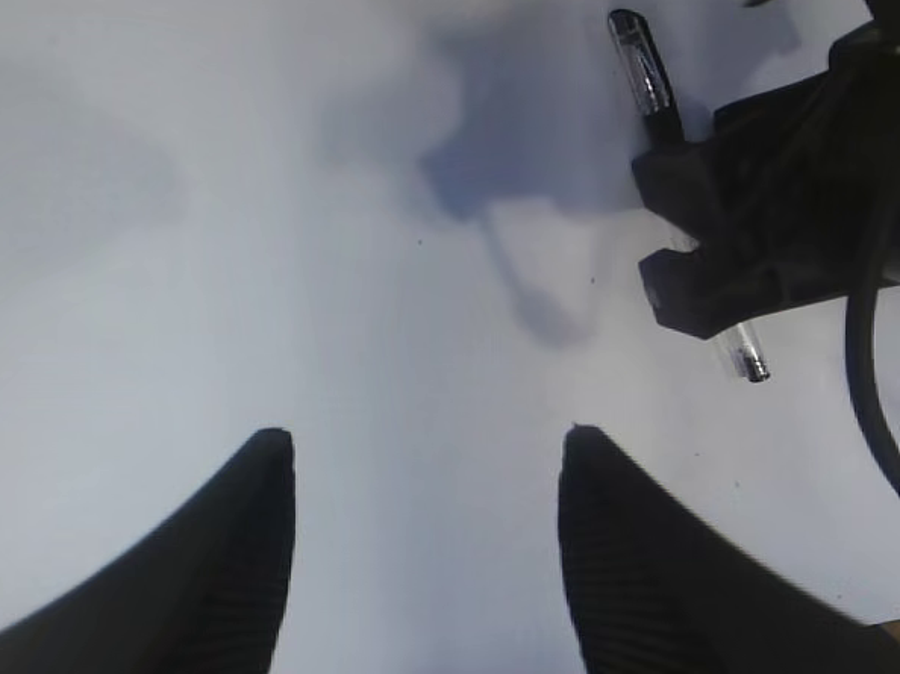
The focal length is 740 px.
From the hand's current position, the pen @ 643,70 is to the right.
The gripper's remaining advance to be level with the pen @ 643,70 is 17.9 centimeters.
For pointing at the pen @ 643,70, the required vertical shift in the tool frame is up.
